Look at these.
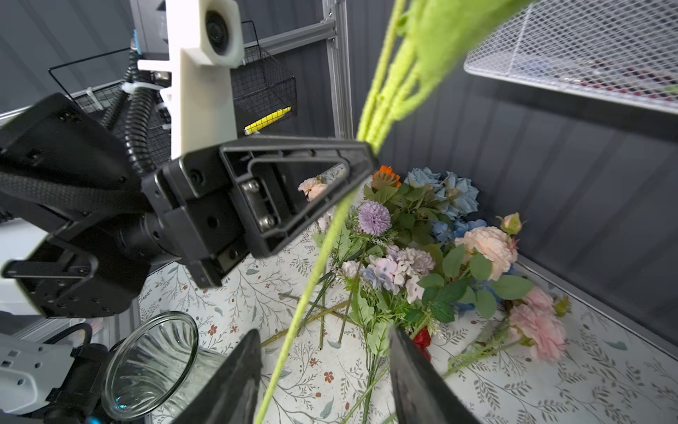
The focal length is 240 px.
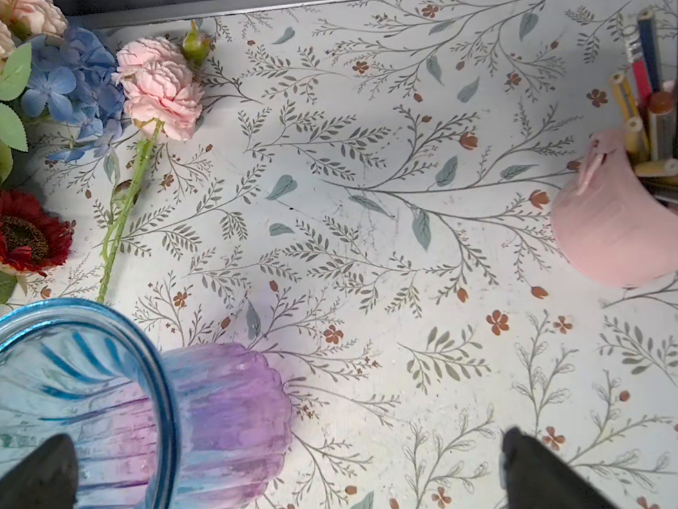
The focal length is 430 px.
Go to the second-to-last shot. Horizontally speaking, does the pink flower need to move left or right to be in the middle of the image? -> Left
